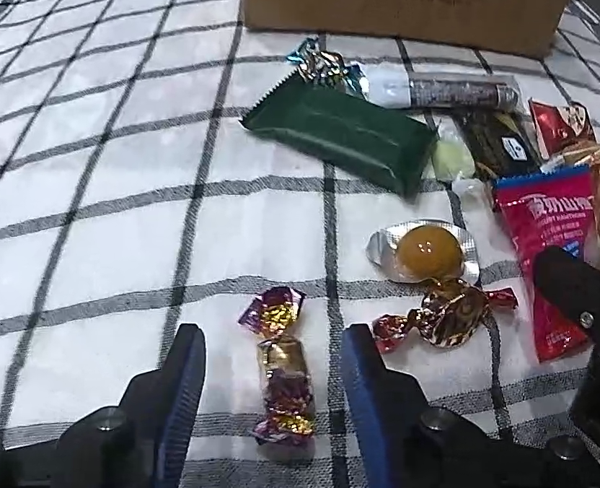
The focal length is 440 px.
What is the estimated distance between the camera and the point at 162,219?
187 millimetres

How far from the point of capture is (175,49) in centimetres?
26.7

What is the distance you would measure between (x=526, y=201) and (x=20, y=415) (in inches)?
8.51

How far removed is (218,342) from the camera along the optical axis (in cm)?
15.7

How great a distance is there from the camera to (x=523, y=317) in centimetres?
16.8

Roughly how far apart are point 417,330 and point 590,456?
0.322 feet

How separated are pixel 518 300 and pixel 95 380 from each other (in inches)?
6.74

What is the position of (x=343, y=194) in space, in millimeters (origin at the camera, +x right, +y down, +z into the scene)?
(20, -22, 201)

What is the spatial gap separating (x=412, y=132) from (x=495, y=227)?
0.204 feet

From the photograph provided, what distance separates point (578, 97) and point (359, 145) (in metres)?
0.201

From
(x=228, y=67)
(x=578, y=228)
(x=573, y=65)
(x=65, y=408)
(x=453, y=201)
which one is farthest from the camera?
(x=573, y=65)

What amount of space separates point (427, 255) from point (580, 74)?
259 millimetres

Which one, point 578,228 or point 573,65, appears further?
point 573,65

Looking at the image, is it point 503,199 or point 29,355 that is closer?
point 29,355

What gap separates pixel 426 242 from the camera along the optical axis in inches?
6.76

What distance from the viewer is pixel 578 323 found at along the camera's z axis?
11.6cm

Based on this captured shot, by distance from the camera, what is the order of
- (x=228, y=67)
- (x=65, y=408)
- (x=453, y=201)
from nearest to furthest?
1. (x=65, y=408)
2. (x=453, y=201)
3. (x=228, y=67)

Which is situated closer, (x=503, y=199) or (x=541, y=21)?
(x=503, y=199)

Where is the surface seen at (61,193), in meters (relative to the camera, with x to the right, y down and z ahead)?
(-0.116, -0.024, 0.193)

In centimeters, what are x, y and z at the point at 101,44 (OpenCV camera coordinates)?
(-14.2, -14.3, 27.3)

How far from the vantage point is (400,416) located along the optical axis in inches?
3.37

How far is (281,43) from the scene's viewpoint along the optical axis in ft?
0.899

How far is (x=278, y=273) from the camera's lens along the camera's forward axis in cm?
17.4
